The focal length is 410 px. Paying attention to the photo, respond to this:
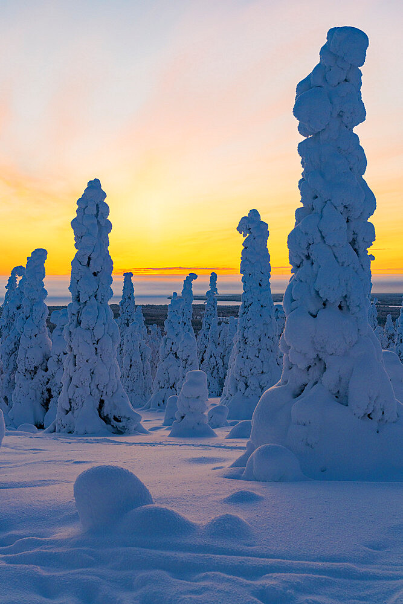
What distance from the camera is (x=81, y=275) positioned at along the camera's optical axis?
1485 cm

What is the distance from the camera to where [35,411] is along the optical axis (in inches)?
818

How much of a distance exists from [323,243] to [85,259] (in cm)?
1021

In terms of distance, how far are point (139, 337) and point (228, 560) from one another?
103 ft

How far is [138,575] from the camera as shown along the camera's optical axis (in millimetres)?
2645

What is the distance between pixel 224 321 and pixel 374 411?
4697 cm

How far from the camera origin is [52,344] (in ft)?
69.5

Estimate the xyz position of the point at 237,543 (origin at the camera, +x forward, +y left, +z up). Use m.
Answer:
(3.05, -0.26, -1.78)

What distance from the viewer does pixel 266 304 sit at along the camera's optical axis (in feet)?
66.2

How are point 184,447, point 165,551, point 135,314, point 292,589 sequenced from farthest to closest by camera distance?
1. point 135,314
2. point 184,447
3. point 165,551
4. point 292,589

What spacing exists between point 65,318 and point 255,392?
1066 centimetres

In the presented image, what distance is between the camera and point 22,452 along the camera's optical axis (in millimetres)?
8297

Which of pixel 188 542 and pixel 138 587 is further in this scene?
pixel 188 542

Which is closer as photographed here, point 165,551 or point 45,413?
point 165,551

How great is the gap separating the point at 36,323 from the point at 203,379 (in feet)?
36.5

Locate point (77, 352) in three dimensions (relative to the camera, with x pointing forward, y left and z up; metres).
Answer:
(14.53, 4.36, -1.78)

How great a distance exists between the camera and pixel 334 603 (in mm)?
2346

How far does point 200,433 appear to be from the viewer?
529 inches

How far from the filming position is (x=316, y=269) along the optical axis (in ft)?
22.1

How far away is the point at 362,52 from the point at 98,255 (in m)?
10.6

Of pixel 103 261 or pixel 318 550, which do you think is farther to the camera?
pixel 103 261

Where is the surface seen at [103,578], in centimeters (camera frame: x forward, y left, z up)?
(262, 63, -176)

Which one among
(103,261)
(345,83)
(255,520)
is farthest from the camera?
(103,261)
